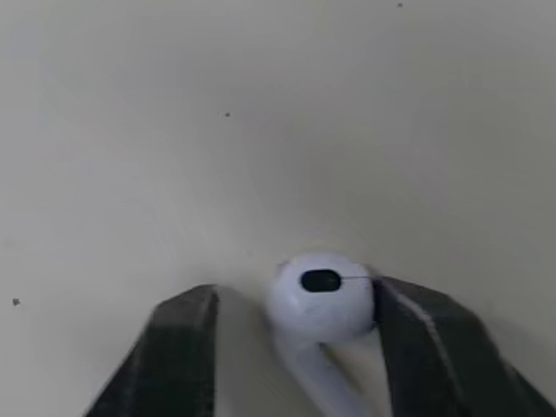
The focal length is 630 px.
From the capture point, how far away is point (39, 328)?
0.109 metres

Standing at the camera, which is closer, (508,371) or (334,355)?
(508,371)

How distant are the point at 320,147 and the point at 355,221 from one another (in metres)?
0.014

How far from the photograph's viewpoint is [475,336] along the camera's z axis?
76mm

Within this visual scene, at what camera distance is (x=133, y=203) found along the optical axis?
10.7 centimetres

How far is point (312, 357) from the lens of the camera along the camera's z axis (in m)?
0.100

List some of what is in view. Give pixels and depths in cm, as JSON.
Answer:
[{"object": "earbud", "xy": [320, 301], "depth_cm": 9.9}]

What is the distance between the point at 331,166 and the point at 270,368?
0.035 meters

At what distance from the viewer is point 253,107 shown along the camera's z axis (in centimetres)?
10.6

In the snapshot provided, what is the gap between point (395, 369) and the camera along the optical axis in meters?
0.083

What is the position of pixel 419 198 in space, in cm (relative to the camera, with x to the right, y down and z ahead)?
(2.3, -0.1, 10.3)

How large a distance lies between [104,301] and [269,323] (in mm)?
29

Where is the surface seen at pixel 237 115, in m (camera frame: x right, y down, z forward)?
(-0.007, -0.016, 0.106)

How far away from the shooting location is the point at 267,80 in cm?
10.6

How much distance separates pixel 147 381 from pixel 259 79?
56 mm

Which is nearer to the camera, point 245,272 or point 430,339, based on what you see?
point 430,339

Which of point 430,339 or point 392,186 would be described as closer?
point 430,339

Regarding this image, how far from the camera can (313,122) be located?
4.13 inches
